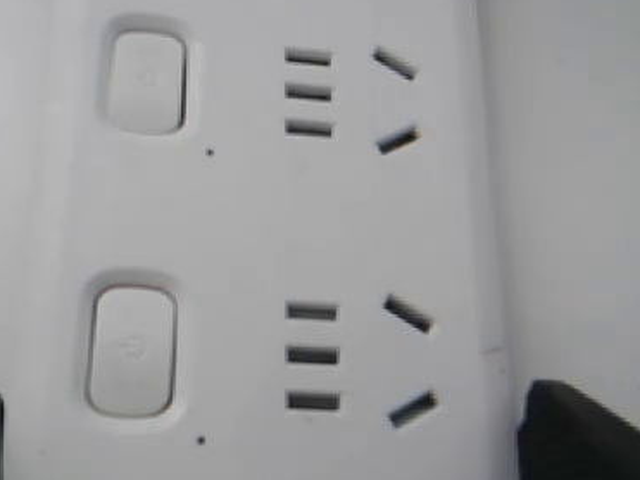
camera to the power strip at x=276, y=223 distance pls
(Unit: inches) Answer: Roughly 4.9 in
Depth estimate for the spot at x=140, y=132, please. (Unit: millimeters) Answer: Roughly 125 mm
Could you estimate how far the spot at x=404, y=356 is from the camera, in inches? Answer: Roughly 4.8 in
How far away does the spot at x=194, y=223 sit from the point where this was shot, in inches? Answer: Roughly 4.8 in
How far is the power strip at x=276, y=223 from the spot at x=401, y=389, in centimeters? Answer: Roughly 3.0 cm
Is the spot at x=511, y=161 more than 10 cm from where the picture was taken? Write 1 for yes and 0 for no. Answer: 1
